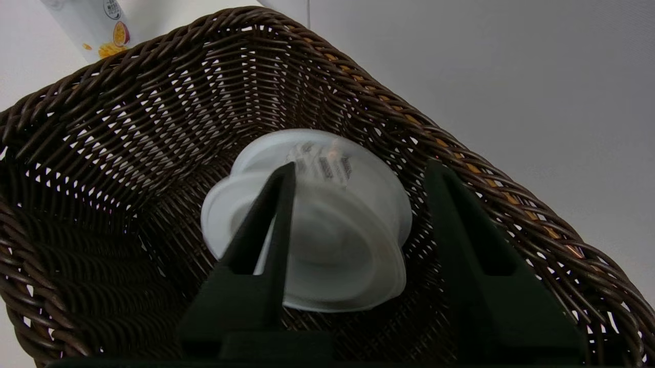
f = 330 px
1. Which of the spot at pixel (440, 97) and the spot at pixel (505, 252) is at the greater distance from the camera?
the spot at pixel (440, 97)
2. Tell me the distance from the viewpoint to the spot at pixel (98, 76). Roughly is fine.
18 cm
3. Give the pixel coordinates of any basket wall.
(128, 101)
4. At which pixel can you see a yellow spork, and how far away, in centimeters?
This photo doesn't show any yellow spork.
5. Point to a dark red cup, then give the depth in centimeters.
I can't see the dark red cup here.
